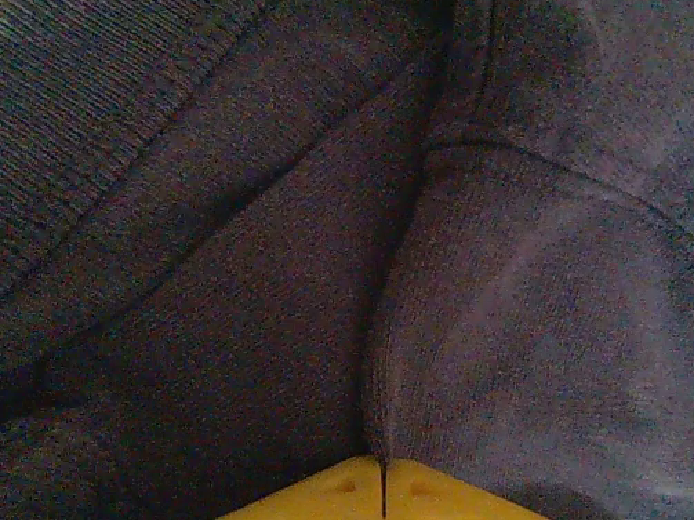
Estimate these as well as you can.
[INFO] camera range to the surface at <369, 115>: 3.7 in
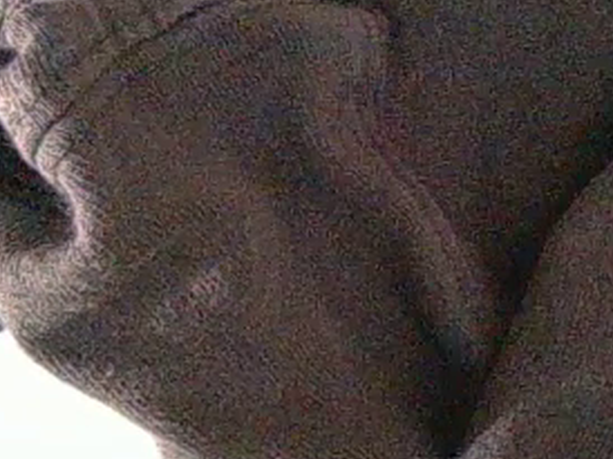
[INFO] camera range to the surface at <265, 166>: 4.7 in
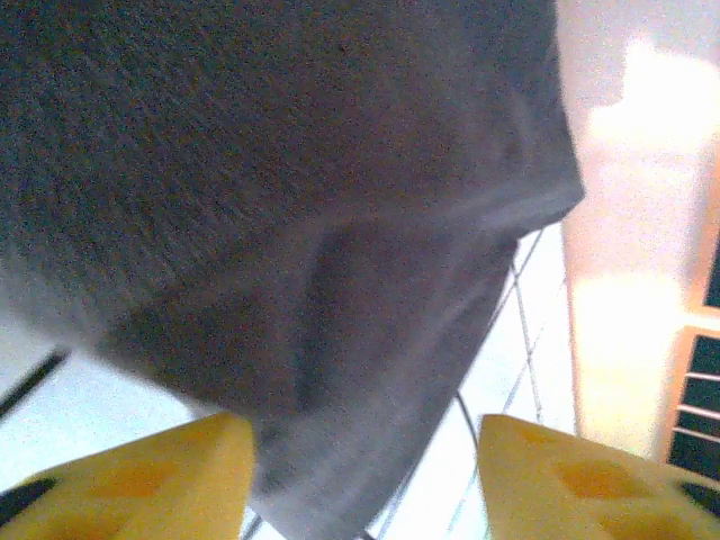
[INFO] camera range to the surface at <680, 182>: 13.1 in
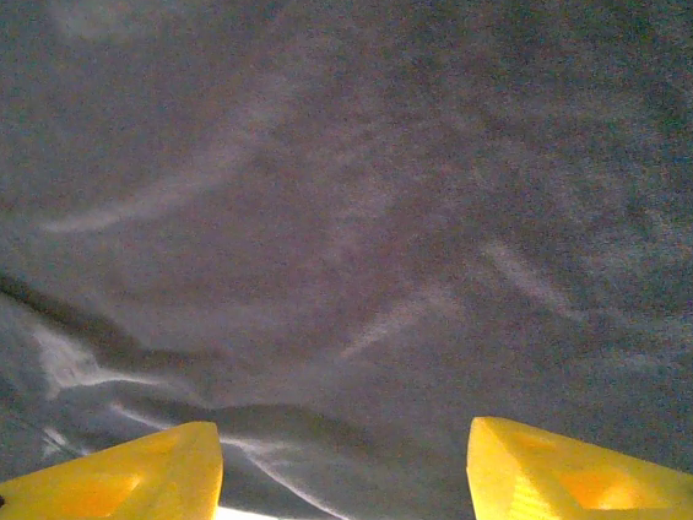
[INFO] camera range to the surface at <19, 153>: 13.1 in
